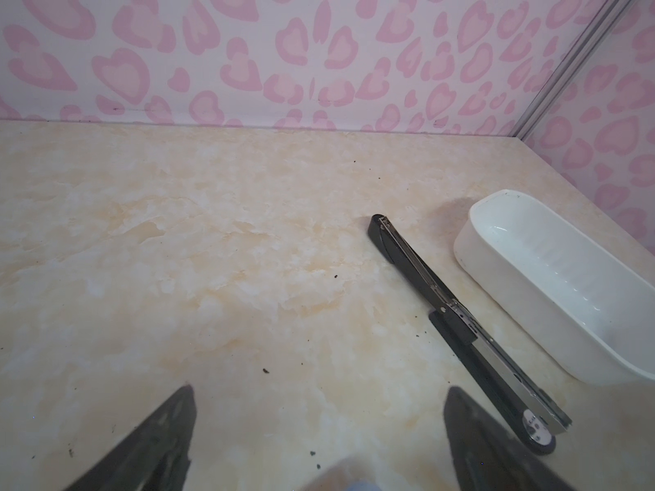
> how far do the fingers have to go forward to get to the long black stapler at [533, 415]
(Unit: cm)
10.4 centimetres.
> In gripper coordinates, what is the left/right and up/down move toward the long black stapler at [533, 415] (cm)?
Right 21.2 centimetres, down 16.9 centimetres.
